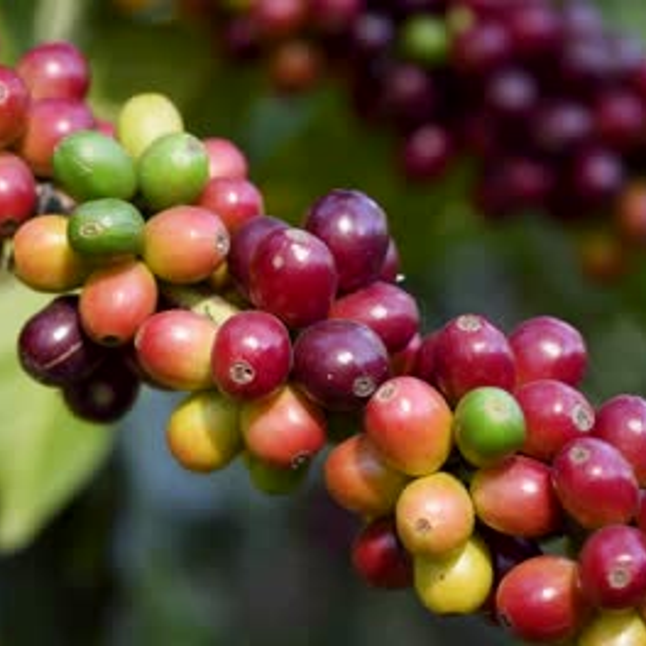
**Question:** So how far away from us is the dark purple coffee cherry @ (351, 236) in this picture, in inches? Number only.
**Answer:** 14.2

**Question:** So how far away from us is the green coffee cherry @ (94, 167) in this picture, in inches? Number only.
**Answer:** 14.3

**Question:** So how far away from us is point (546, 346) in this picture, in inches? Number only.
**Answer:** 14.1

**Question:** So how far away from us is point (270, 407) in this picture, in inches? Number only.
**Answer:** 14.0

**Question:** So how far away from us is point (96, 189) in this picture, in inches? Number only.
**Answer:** 14.4

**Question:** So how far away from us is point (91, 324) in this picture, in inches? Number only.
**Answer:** 14.3

